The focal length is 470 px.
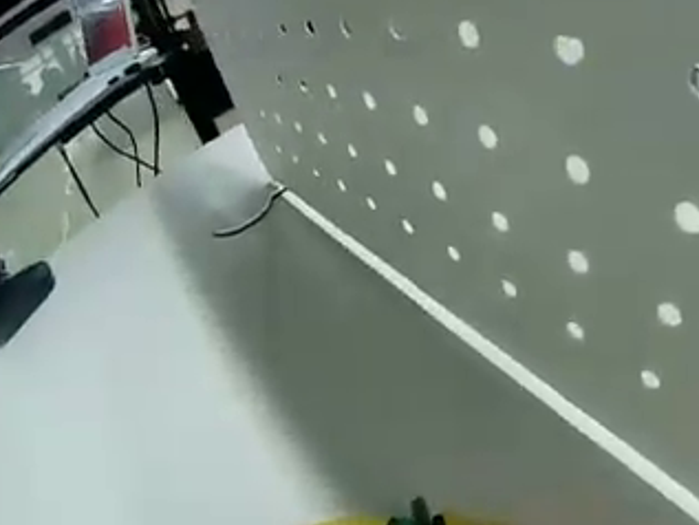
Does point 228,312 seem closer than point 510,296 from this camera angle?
No

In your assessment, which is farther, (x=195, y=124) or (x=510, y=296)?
(x=195, y=124)

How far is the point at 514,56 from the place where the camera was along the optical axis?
8.2 cm

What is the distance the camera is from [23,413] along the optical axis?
0.840ft

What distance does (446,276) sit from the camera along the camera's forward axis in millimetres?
172

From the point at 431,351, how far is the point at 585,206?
115 millimetres

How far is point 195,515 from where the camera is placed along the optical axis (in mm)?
166

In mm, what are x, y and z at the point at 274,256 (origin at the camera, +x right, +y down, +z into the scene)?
(-45, -4, 281)

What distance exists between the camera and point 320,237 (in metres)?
0.28

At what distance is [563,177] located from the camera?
0.296ft

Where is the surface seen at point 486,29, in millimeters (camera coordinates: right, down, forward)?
(26, -48, 84)

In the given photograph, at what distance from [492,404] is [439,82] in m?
0.12

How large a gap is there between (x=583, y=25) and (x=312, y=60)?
0.378 feet

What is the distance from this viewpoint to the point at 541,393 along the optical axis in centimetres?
15.7

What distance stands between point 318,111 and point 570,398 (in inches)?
5.74

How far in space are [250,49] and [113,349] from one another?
0.646ft

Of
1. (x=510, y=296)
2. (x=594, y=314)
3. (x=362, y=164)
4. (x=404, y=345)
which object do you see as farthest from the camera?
(x=404, y=345)

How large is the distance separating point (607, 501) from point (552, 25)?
0.14 metres

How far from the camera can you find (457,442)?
0.16 m

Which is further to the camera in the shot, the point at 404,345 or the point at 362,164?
the point at 404,345

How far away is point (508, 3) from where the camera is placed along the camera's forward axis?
74mm

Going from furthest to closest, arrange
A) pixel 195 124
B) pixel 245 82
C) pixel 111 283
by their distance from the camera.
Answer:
pixel 195 124, pixel 111 283, pixel 245 82

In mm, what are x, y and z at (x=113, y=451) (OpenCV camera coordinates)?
(-126, 94, 207)
